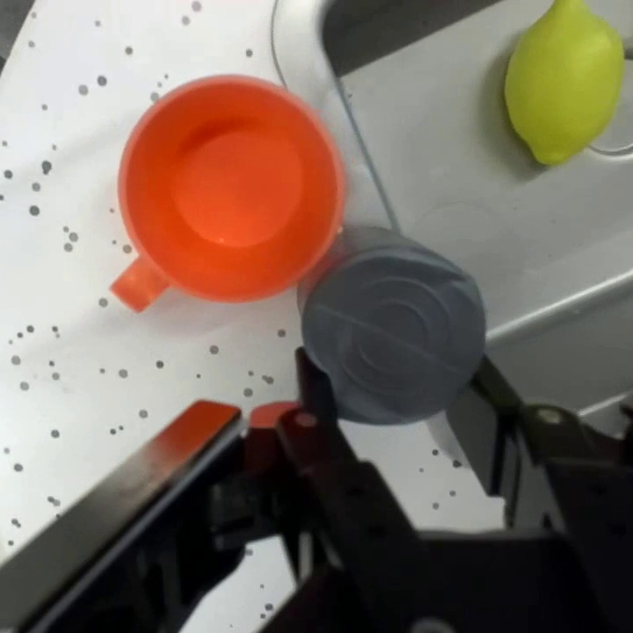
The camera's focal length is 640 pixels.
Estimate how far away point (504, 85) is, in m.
0.26
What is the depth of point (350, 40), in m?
0.25
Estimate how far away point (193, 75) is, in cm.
19.7
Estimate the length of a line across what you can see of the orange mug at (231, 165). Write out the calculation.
Actual span ≈ 5.7 cm
Edge pixels: (231, 76), (231, 301)
Apparent span = 301 - 76 = 225 px
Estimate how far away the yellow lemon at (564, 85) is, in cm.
23.4
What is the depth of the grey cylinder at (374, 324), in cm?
14.6
